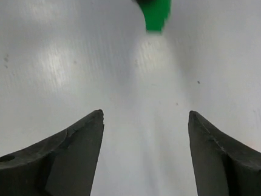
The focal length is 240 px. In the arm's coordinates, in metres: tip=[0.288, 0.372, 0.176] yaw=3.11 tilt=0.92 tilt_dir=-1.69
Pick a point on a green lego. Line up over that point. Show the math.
Green lego: at (157, 8)
Where the gripper would land: (136, 105)
Error right in the picture ~ 0.006 m
Error up in the picture ~ 0.062 m
Picture right, in the arm's axes = (cos(yaw), sin(yaw)) = (cos(3.11), sin(3.11)) = (-1.000, 0.032)
Picture up, in the arm's axes = (-sin(yaw), cos(yaw)) = (-0.032, -1.000)
Move = error right * picture right + error up * picture up = 0.006 * (-1.000, 0.032) + 0.062 * (-0.032, -1.000) = (-0.008, -0.062) m
Target = tip + move = (0.288, 0.372) + (-0.008, -0.062) = (0.280, 0.310) m
Length of the move = sqrt((-0.008)**2 + (-0.062)**2) = 0.063 m
Lined up to begin with (within 0.02 m)? 0.063 >= 0.02, so no
